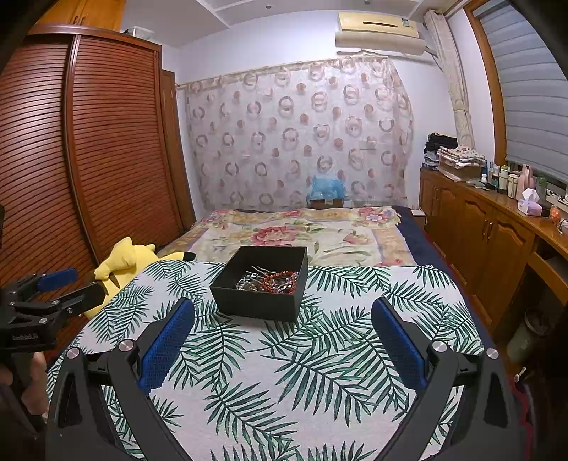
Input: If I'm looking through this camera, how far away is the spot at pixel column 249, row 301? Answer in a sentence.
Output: From the lens, the spot at pixel column 249, row 301 is about 301 millimetres away.
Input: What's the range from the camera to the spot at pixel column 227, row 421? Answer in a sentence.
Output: In this image, the depth of the spot at pixel column 227, row 421 is roughly 171 millimetres.
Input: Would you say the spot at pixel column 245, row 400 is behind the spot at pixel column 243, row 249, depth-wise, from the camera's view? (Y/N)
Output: N
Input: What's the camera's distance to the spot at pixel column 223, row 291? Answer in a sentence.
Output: In this image, the depth of the spot at pixel column 223, row 291 is roughly 305 millimetres.
